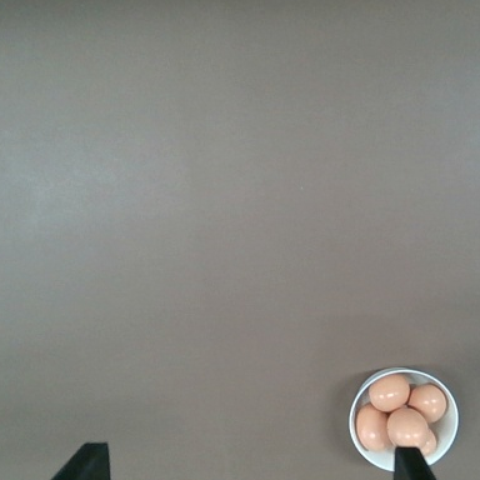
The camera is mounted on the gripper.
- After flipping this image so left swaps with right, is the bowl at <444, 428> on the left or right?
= left
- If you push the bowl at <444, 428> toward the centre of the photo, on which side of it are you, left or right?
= right
